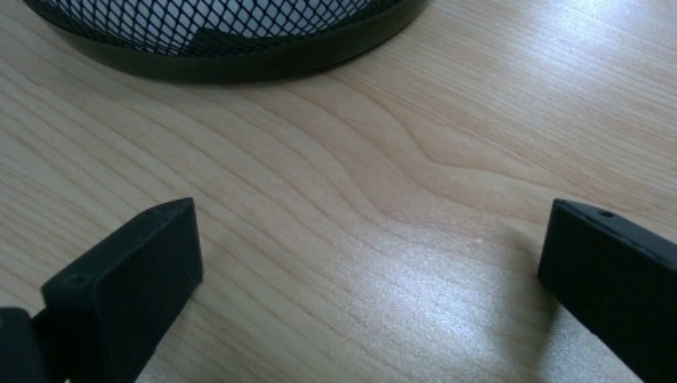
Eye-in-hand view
estimated depth of the surface at (329, 254): 11 centimetres
more distant of the surface at (29, 27) / the surface at (114, 39): the surface at (29, 27)
the surface at (419, 86) vs the surface at (299, 238) nearer: the surface at (299, 238)
